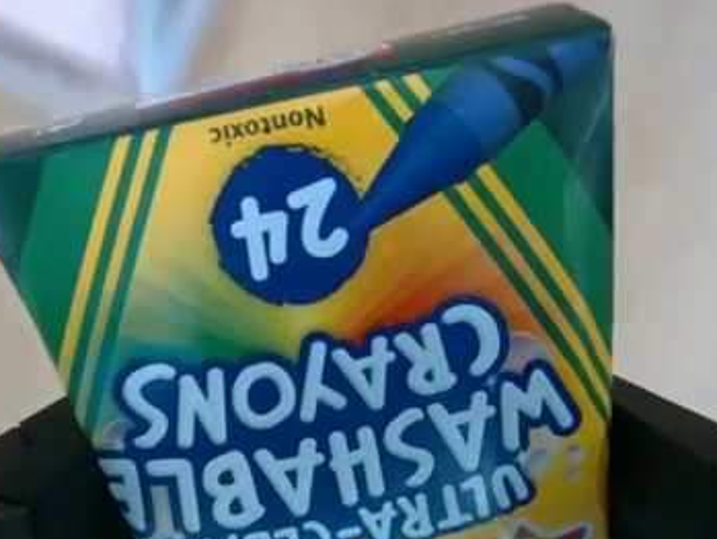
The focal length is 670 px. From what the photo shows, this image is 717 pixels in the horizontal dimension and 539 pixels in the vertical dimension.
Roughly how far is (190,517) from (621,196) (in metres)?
0.202

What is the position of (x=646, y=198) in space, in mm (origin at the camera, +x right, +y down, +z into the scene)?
(99, -24, 238)

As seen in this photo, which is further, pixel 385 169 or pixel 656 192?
pixel 656 192

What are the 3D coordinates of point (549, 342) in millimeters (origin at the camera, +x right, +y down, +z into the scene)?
(22, 8, 78)

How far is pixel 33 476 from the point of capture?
0.062 m

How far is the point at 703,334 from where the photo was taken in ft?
0.791

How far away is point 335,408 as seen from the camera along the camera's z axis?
0.246 ft

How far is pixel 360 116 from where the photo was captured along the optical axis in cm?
7.0

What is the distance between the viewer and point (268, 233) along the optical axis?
0.234 ft

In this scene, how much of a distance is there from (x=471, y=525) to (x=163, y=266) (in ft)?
0.153

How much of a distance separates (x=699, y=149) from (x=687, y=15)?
0.047m

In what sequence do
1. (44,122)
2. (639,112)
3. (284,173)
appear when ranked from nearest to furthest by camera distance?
(284,173), (44,122), (639,112)

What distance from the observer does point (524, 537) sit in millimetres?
81

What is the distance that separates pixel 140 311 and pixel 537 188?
0.045 metres

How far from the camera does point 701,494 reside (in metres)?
0.072

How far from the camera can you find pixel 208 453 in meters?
0.074

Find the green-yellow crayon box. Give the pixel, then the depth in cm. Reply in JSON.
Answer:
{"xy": [323, 286], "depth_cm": 7.3}

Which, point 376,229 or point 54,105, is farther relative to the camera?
point 54,105
